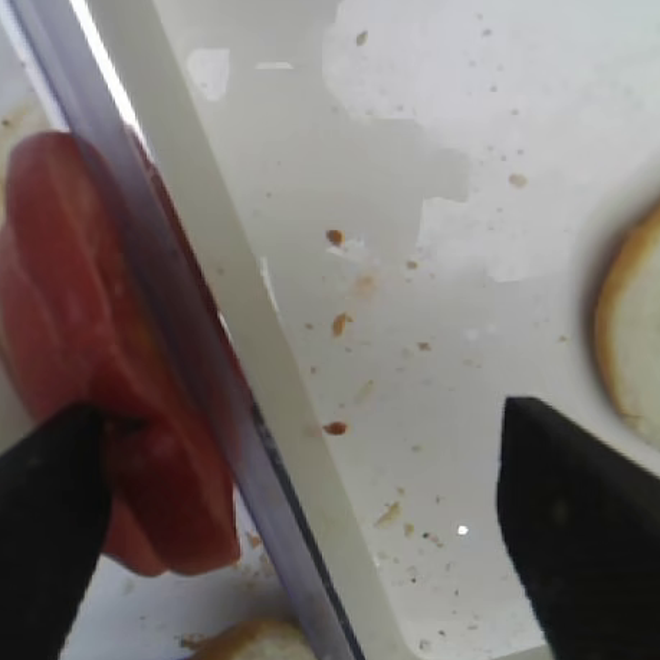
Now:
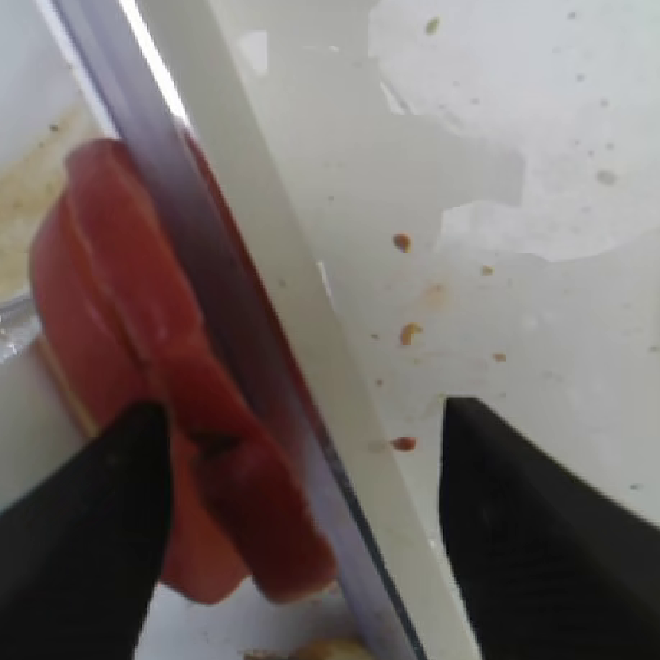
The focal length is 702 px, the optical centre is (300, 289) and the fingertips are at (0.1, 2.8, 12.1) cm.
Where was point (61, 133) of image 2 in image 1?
[12, 127]
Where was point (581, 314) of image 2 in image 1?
[497, 306]
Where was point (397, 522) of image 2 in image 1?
[328, 505]
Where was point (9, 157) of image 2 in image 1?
out of view
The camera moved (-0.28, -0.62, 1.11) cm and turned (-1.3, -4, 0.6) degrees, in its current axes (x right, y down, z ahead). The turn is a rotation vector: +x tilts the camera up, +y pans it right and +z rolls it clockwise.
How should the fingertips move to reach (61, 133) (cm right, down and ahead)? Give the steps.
Match in image 1: (12, 127)
Lens distortion: small
With the camera's turn undone = (12, 127) rotated by (1.3, 4, -0.6) degrees = (65, 117)
Shift in y = 117 - 133 = -16 px
Pixels from centre = 117 - 289 = -172 px
Depth = (focal length * move down - pixels from centre * move ahead) / shift = (702 * (-0.62) - (-172) * 1.11) / (-16) = (-435.24 - (-190.92)) / (-16) = -244.32 / (-16) = 15.3 cm
Right of the camera = (x - centre x) * depth / focal length = (61 - 300) * 15.3 / 702 = -5.2 cm
Down from the camera = (y - centre y) * depth / focal length = (133 - 289) * 15.3 / 702 = -3.4 cm
From the fingertips = (right, down, depth) - fingertips = (-5.2, -3.4, 15.3) - (0.1, 2.8, 12.1) = (-5.3, -6.2, 3.2) cm
Would the fingertips close on that exact spot? no
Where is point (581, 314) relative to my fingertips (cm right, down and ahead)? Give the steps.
Match in image 1: (497, 306)
Lens distortion: small
With the camera's turn undone = (497, 306) rotated by (1.3, 4, -0.6) degrees = (551, 288)
Shift in x = 551 - 581 = -30 px
Pixels from centre = 551 - 300 = 251 px
Depth = (focal length * move right - pixels from centre * move ahead) / shift = (702 * (-0.28) - 251 * 1.11) / (-30) = (-196.56 - 278.61) / (-30) = -475.17 / (-30) = 15.8 cm
Right of the camera = (x - centre x) * depth / focal length = (581 - 300) * 15.8 / 702 = 6.3 cm
Down from the camera = (y - centre y) * depth / focal length = (314 - 289) * 15.8 / 702 = 0.6 cm
From the fingertips = (right, down, depth) - fingertips = (6.3, 0.6, 15.8) - (0.1, 2.8, 12.1) = (6.2, -2.2, 3.7) cm
Would the fingertips close on that exact spot? no
